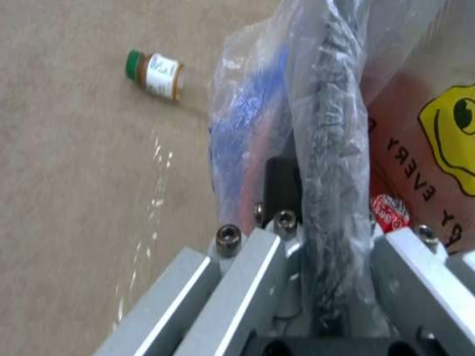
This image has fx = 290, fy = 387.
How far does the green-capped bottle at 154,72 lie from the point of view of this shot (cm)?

47.8 cm.

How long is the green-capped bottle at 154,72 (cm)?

9.8 cm.

